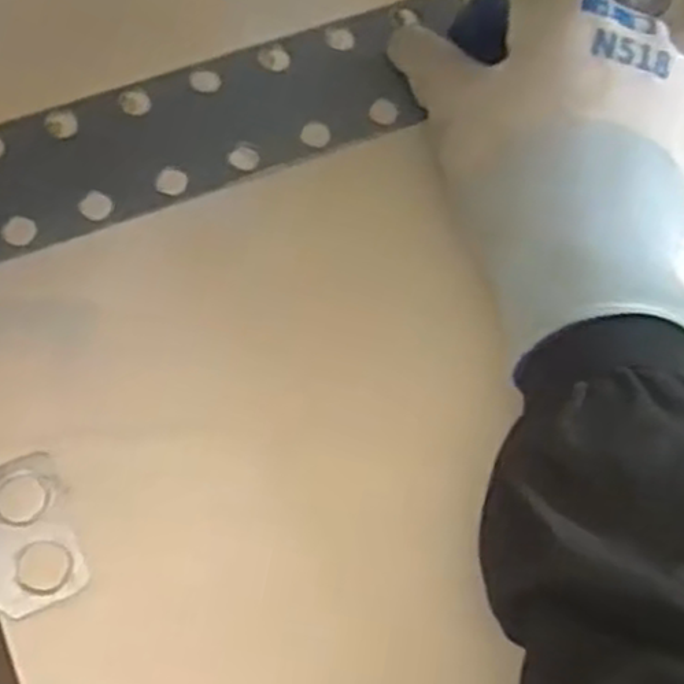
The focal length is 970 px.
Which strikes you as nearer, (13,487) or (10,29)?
(13,487)

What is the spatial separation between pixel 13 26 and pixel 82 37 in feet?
0.097

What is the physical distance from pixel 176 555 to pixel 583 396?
0.134 m

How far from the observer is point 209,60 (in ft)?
1.294

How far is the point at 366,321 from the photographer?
33.3cm

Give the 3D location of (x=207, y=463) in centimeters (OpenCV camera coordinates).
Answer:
(-4.4, 4.0, 31.5)

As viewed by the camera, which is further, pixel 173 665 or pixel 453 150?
pixel 453 150

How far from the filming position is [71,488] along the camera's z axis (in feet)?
1.021

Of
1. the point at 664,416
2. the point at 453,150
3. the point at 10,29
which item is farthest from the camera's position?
the point at 10,29

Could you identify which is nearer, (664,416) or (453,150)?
(664,416)

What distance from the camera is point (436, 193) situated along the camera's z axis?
1.170 ft

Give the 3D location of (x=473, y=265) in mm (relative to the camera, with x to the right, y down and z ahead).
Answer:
(46, -27, 341)

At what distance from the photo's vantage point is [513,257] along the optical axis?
31.9 centimetres

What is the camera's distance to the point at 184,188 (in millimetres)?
366

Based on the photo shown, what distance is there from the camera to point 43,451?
0.316 metres

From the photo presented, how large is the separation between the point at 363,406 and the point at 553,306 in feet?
0.226

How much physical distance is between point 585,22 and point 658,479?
15.0 centimetres

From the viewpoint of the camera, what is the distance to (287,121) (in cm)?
38.5

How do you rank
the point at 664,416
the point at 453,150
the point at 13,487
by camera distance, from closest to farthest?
the point at 664,416, the point at 13,487, the point at 453,150

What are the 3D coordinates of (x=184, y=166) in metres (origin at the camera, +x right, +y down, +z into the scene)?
(-0.061, -0.068, 0.371)

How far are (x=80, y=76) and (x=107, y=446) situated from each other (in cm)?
16.3

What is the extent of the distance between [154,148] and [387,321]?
119mm

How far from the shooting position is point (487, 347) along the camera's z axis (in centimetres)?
32.4
